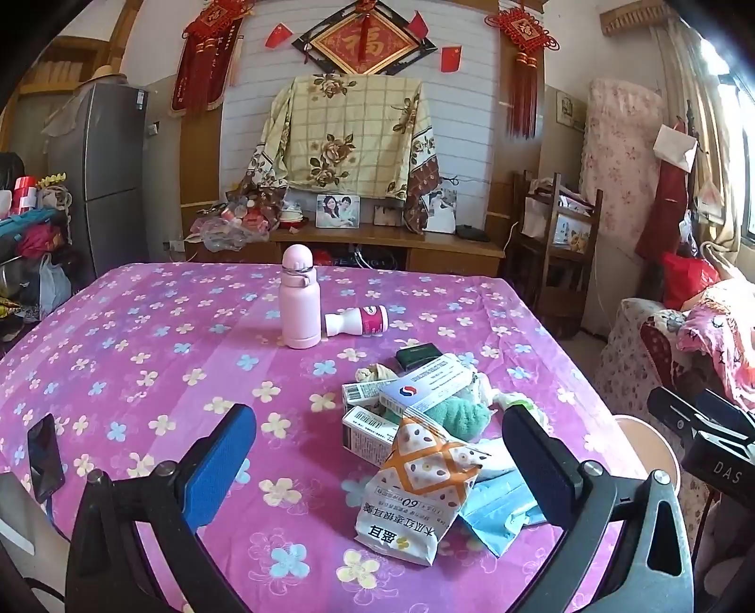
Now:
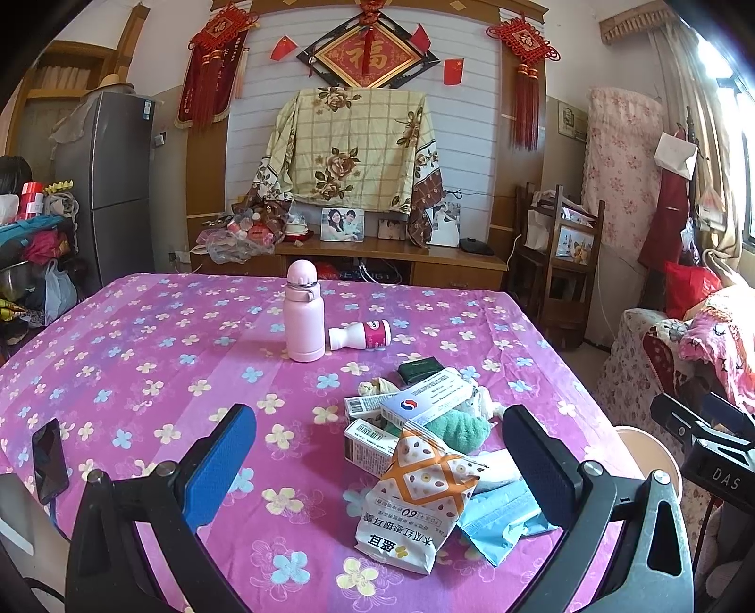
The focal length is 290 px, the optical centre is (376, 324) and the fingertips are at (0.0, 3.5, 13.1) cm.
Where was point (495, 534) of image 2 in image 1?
[497, 523]
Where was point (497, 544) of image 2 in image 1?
[499, 534]
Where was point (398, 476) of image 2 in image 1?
[399, 464]
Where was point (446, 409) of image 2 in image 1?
[446, 395]
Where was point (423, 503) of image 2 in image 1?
[425, 493]
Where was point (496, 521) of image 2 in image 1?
[498, 511]
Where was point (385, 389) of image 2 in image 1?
[383, 375]
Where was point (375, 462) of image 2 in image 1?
[374, 450]
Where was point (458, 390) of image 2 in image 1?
[458, 376]
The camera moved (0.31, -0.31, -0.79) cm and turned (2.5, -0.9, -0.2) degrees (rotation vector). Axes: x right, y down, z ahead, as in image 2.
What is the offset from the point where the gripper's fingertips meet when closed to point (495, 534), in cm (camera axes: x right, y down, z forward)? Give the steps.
Same point in image 1: (497, 523)
Lens distortion: too large to triangulate
Depth by eye ≈ 19.9 cm
Right of the camera ≈ 10.9 cm
Down from the camera ≈ 19.4 cm
Offset = (right, down, depth) - fingertips = (10.9, 19.4, 19.9) - (0.0, 3.5, 13.1) = (10.9, 15.9, 6.8) cm
Would closing now pinch that exact spot? no
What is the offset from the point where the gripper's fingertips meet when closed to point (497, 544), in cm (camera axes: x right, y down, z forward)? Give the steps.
Same point in image 1: (499, 534)
Lens distortion: too large to triangulate
Depth by eye ≈ 19.3 cm
Right of the camera ≈ 11.2 cm
Down from the camera ≈ 20.4 cm
Offset = (right, down, depth) - fingertips = (11.2, 20.4, 19.3) - (0.0, 3.5, 13.1) = (11.2, 16.9, 6.2) cm
Would closing now pinch that exact spot? no
